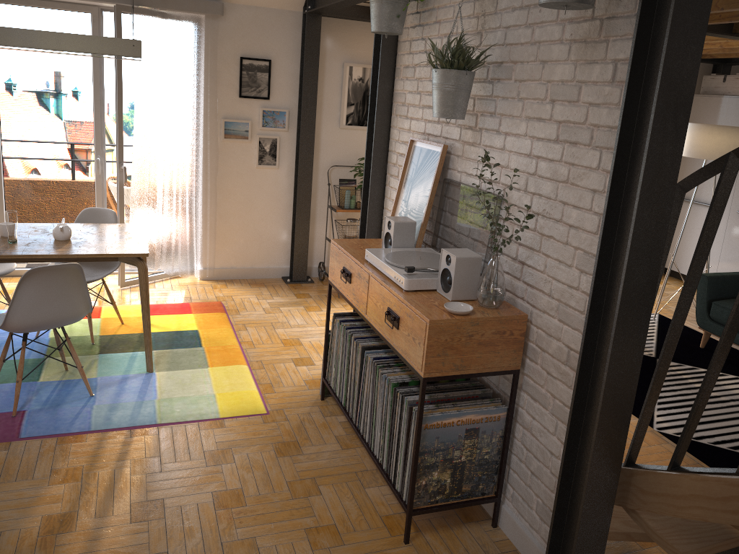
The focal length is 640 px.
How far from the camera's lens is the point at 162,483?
2.84 m

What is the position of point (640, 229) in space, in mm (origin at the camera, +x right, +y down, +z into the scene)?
(799, -59, 1886)

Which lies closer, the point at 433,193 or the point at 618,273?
the point at 618,273

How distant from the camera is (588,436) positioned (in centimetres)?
215

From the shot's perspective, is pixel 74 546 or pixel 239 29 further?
pixel 239 29

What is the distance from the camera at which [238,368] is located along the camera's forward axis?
13.1 feet

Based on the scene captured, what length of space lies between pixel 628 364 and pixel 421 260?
1109 mm

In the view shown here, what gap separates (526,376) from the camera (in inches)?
101

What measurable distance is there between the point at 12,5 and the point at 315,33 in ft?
7.72

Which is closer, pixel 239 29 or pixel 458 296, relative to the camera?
pixel 458 296

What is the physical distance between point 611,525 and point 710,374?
2.89 ft

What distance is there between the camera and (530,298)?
2531 mm

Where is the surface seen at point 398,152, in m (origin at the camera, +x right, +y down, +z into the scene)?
(0.17, -0.57, 3.77)

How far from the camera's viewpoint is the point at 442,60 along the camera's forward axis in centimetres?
266

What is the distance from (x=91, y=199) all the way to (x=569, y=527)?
15.5ft

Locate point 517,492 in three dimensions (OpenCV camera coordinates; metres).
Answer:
(0.61, 1.00, 2.63)

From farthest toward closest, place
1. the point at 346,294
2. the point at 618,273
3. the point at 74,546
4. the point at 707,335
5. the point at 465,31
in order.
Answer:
the point at 707,335 > the point at 346,294 > the point at 465,31 > the point at 74,546 > the point at 618,273

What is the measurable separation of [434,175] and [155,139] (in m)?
2.93

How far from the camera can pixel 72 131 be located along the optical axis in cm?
532

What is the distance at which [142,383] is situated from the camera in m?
3.70

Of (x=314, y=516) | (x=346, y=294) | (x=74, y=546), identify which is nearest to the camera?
(x=74, y=546)

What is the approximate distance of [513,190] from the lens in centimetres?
264

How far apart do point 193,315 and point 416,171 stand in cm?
232
